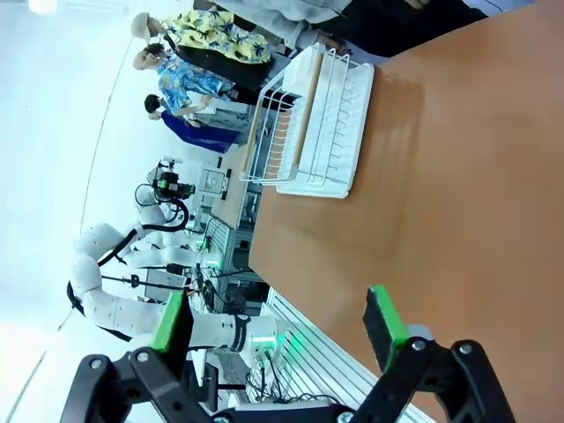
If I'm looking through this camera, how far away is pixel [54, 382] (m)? 2.507
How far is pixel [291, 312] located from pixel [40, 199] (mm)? 5460
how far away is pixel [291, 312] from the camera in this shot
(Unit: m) 1.003
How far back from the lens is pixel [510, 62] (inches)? 12.5
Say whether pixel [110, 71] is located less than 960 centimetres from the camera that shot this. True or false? true
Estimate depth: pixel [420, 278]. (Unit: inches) 17.1
